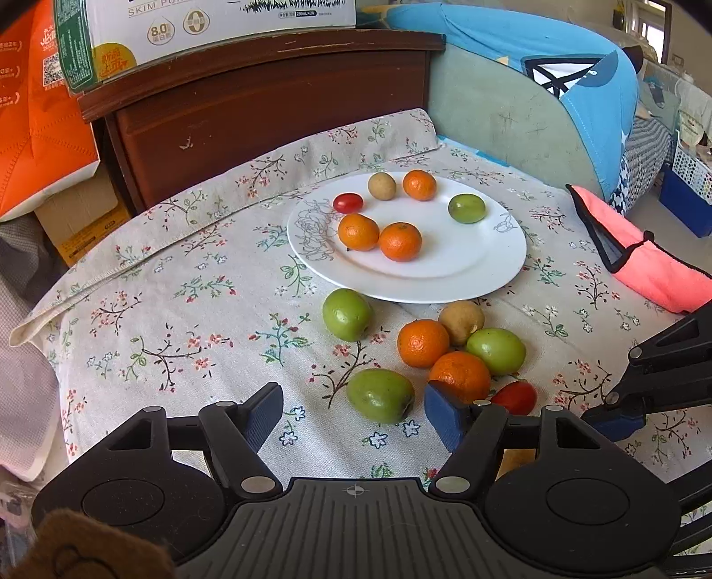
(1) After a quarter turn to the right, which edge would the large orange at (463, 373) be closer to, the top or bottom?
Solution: Bottom.
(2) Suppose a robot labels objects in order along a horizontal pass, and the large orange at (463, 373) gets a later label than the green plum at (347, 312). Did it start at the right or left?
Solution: Left.
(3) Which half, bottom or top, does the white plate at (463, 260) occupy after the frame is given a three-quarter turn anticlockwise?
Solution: Bottom.
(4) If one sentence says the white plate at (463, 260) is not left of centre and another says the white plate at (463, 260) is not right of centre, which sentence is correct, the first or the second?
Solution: The first.
